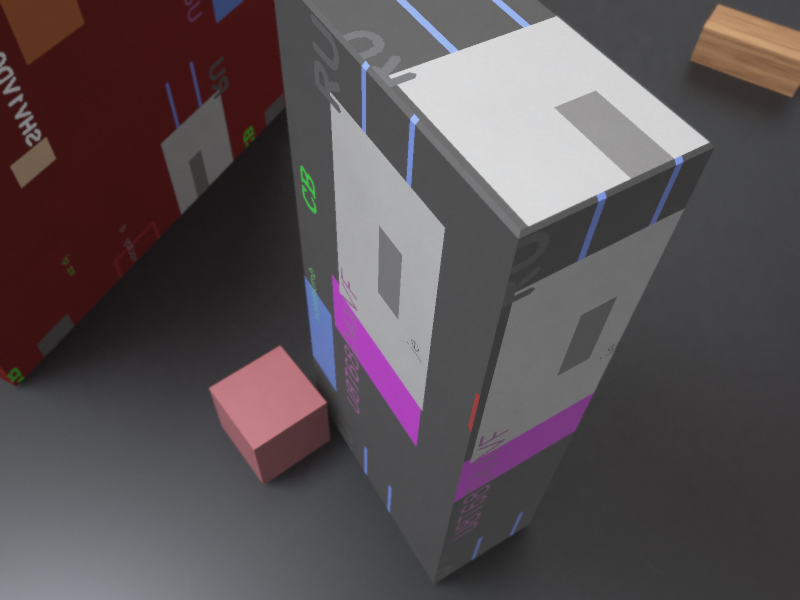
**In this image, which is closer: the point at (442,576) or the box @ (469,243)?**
box @ (469,243)

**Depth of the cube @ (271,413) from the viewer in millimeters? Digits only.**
259

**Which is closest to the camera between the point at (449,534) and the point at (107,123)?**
point at (449,534)

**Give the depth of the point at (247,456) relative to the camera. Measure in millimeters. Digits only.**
272

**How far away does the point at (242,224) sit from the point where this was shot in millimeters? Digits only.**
349

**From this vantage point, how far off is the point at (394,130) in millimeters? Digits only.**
134

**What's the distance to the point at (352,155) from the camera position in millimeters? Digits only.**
157

